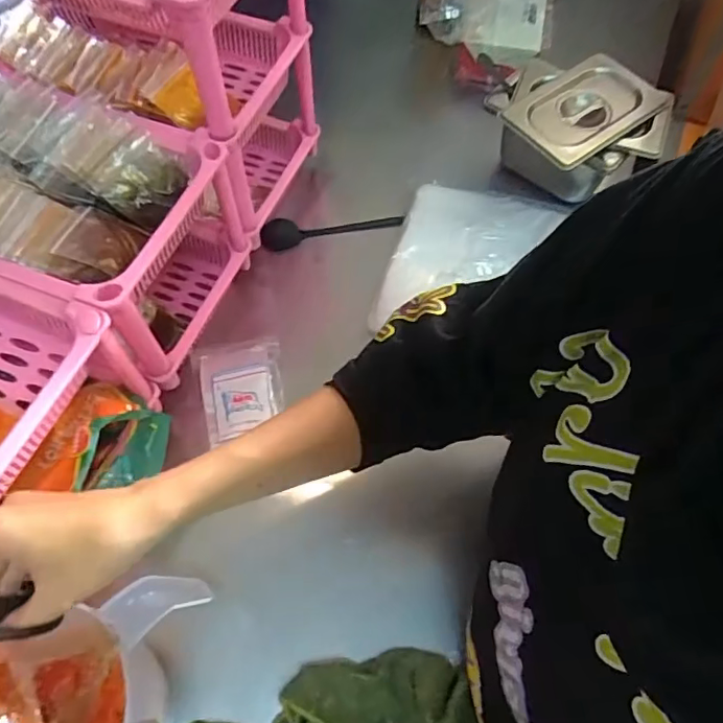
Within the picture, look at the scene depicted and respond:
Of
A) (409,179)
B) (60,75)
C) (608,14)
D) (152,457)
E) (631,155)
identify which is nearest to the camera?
(152,457)

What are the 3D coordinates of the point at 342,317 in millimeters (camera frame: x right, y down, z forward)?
(-28, -64, 854)

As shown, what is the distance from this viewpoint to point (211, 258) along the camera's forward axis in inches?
28.84

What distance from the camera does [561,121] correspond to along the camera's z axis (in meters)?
0.687

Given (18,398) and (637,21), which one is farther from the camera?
(637,21)

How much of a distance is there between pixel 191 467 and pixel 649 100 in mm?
665

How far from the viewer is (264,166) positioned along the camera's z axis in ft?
2.655

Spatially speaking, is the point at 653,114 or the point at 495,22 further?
the point at 495,22

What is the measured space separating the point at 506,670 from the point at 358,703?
0.179m

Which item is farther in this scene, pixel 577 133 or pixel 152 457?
pixel 577 133

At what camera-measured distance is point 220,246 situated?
70.1 cm

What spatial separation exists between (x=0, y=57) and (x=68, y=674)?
1.982ft

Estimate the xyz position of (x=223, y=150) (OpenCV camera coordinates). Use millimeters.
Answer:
(-130, -198, 554)

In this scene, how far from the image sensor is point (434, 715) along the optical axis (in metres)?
0.470

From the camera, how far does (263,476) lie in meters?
0.378

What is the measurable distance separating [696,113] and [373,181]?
46.9 cm

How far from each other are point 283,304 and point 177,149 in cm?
27.6

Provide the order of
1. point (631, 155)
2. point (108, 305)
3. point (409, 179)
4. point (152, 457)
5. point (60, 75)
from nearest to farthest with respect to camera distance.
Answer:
point (108, 305), point (152, 457), point (60, 75), point (631, 155), point (409, 179)

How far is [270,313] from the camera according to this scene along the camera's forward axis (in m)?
0.813

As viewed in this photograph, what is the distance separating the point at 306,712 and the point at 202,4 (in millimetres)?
566

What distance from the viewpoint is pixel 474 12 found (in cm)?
80.3

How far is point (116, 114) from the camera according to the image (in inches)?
22.28

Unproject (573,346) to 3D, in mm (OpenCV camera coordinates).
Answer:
(116, -8, 321)
